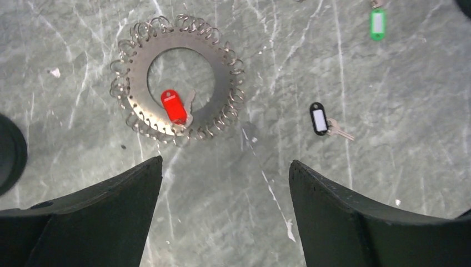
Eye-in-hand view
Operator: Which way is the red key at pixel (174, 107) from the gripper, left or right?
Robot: Left
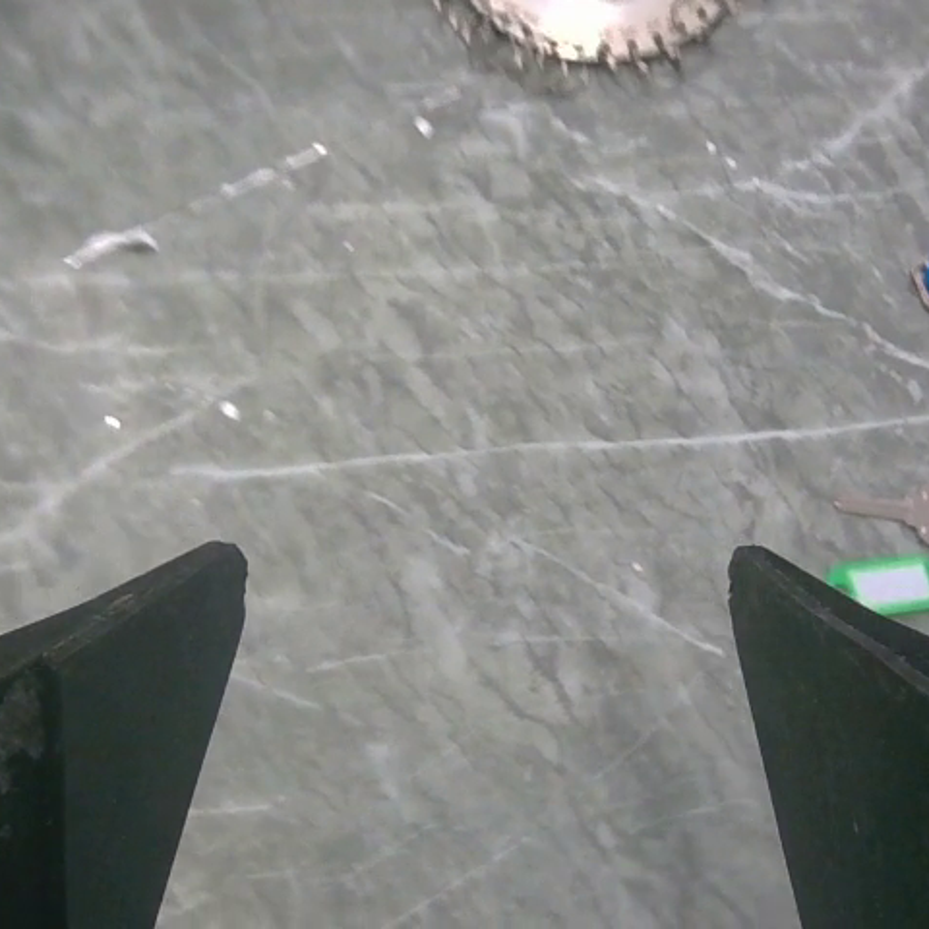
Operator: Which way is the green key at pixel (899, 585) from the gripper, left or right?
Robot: Right
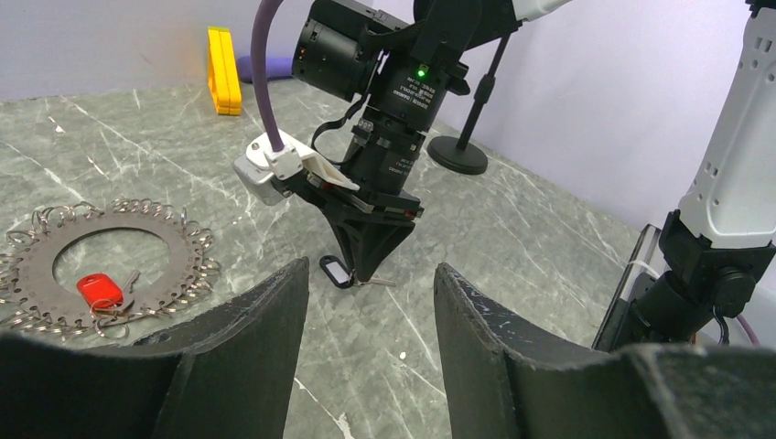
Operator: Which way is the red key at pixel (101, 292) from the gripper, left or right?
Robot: Left
